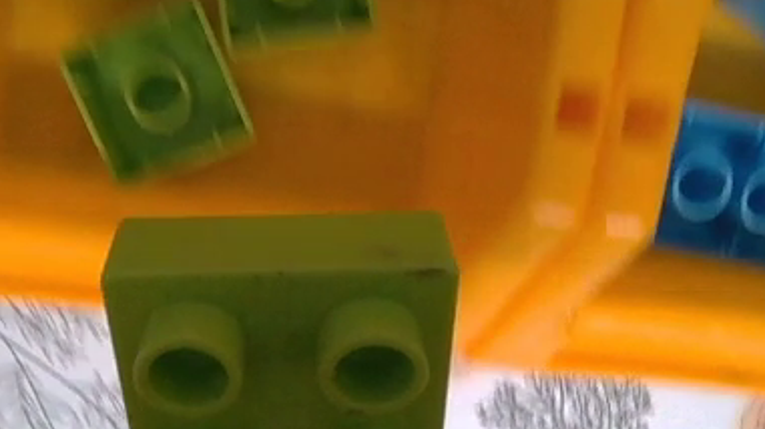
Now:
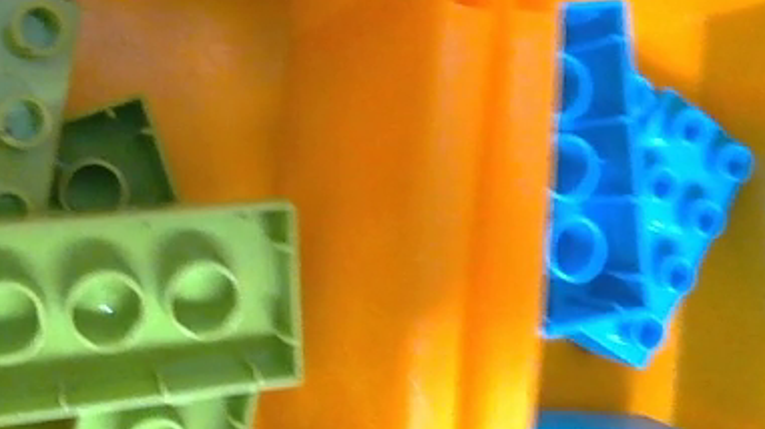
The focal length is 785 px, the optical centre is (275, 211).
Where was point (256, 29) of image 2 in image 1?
out of view
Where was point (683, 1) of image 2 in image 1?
out of view
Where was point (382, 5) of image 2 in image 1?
out of view
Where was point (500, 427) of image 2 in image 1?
out of view
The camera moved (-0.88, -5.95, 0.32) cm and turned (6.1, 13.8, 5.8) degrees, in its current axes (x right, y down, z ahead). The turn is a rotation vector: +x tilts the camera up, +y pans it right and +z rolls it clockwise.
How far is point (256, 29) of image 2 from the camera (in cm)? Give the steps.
Same point in image 1: out of view, so can't triangulate
Estimated depth ≈ 18.3 cm
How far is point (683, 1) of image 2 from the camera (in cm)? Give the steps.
Same point in image 1: out of view, so can't triangulate
Estimated depth ≈ 19.9 cm
